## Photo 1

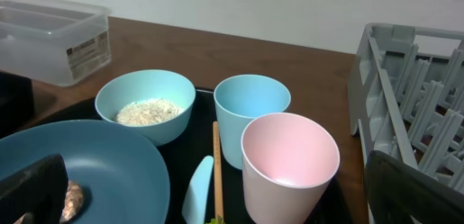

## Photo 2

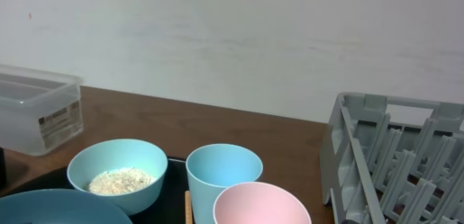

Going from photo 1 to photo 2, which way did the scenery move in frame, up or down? down
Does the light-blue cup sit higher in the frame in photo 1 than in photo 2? yes
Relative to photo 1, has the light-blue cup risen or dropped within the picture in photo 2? dropped
